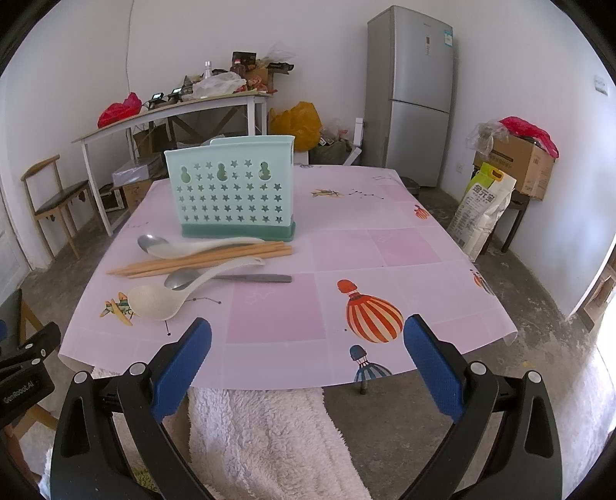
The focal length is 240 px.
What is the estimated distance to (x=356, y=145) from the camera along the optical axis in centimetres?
200.8

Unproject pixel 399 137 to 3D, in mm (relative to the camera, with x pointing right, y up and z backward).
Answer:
(742, 922, -1607)

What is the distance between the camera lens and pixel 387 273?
29.1 cm

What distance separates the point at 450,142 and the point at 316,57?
143.7cm

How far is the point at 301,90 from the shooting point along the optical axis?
71.29 inches

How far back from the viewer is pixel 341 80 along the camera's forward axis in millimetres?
1772

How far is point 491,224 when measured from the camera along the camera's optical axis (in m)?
0.932

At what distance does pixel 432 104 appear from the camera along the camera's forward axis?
4.665 ft

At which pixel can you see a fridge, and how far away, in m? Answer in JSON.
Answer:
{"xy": [410, 96], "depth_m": 1.397}

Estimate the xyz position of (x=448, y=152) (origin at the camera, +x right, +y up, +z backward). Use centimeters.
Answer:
(127.9, 90.9, -169.6)

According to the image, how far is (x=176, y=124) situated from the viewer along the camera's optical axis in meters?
1.763

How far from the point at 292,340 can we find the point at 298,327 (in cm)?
1.7

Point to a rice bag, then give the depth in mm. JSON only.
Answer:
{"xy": [483, 210], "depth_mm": 934}

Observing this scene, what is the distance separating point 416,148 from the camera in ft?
5.466

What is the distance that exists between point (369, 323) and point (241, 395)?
141 millimetres

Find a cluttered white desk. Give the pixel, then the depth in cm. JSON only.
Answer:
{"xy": [173, 112], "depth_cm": 84.6}

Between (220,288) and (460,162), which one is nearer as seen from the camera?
(220,288)

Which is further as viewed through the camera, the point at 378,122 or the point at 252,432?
the point at 378,122

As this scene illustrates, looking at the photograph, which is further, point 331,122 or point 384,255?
point 331,122

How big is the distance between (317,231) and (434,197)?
6.017 feet
